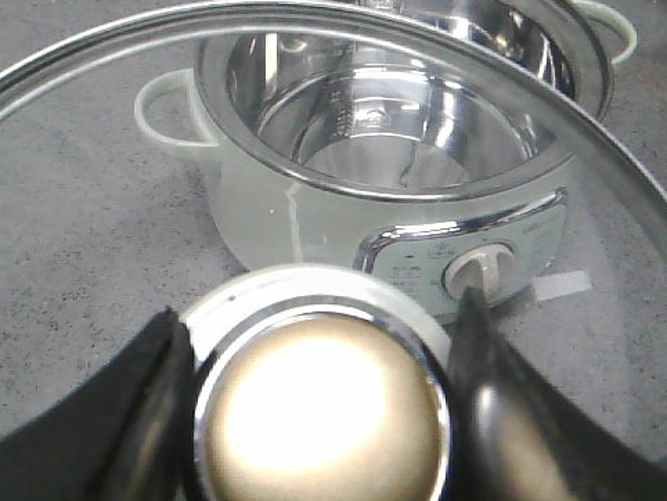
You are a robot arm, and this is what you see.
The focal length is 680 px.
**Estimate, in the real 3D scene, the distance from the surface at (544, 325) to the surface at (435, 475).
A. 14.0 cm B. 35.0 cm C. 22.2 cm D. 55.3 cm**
B.

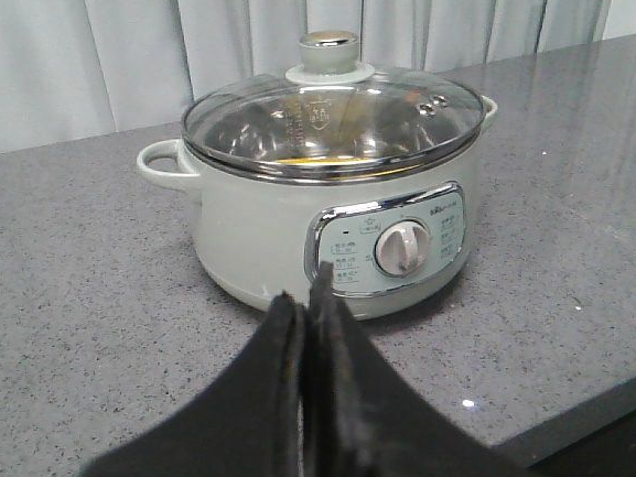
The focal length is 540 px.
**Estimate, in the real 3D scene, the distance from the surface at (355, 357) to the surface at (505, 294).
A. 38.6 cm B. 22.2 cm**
A.

